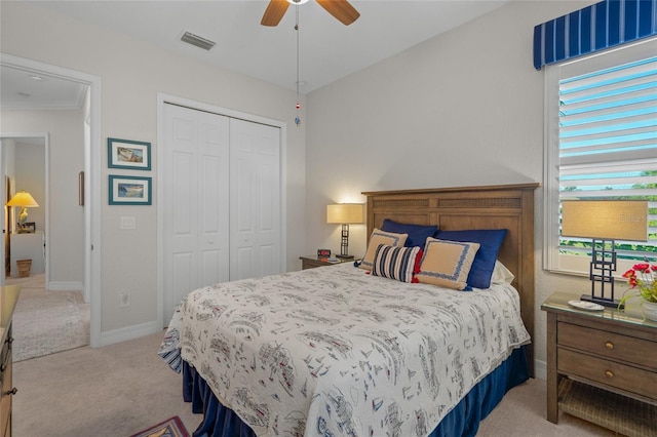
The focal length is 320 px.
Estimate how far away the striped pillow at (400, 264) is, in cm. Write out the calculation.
Opposite edges: (375, 256), (419, 267)
Real size ≈ 35.6 cm
Size in the image = √((419 - 375)² + (267 - 256)²) = 45 px
Distance from the camera = focal length · real size / size in the image = 320 · 35.6 / 45 = 253.2 cm
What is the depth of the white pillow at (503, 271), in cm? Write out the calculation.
Opposite edges: (498, 260), (498, 284)
Real size ≈ 17.9 cm
Size in the image = 284 - 260 = 24 px
Distance from the camera = focal length · real size / size in the image = 320 · 17.9 / 24 = 238.7 cm
